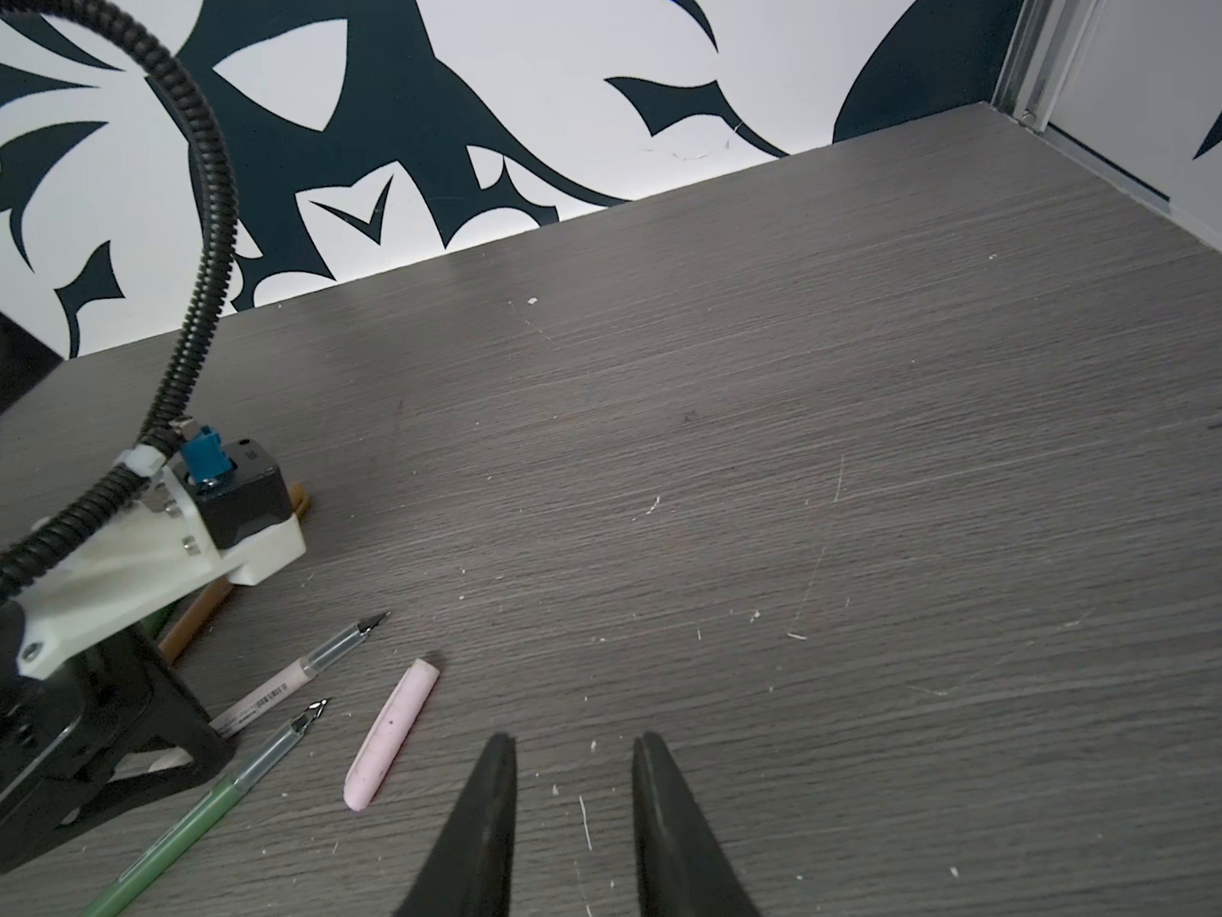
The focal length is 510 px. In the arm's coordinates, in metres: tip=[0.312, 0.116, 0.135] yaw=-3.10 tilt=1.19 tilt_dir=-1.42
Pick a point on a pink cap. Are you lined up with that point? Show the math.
Pink cap: at (393, 730)
Going straight down, the gripper lands at: (669, 843)
Error right in the picture: about -0.114 m
Error up in the picture: about 0.042 m
Picture right, in the arm's axes = (cos(yaw), sin(yaw)) = (cos(-3.10), sin(-3.10)) = (-0.999, -0.042)
Picture up, in the arm's axes = (-sin(yaw), cos(yaw)) = (0.042, -0.999)
Move = error right * picture right + error up * picture up = -0.114 * (-0.999, -0.042) + 0.042 * (0.042, -0.999) = (0.116, -0.037) m
New position = tip + move = (0.312, 0.116) + (0.116, -0.037) = (0.428, 0.079) m
Distance to move = sqrt(0.116^2 + (-0.037)^2) = 0.122 m
Lined up (within 0.02 m)? 0.122 >= 0.02, so no
